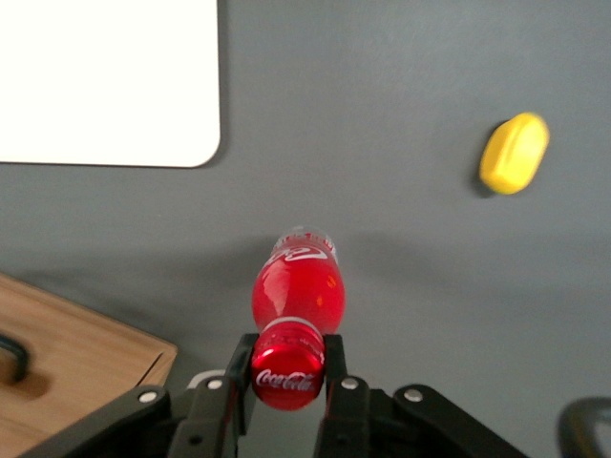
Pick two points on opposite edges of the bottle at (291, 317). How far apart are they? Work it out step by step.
Real size ≈ 4.5 cm
Opposite edges: (254, 317), (340, 318)
Apparent size = √((340 − 254)² + (318 − 317)²) = 86 px
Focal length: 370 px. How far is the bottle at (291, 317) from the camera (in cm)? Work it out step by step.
Depth = focal length × real size / apparent size = 370 × 4.5 / 86 = 19.4 cm
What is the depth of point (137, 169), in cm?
40.0
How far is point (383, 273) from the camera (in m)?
0.43
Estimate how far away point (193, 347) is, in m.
0.45
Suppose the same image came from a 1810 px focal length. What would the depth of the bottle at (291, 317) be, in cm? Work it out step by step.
Depth = focal length × real size / apparent size = 1810 × 4.5 / 86 = 94.7 cm
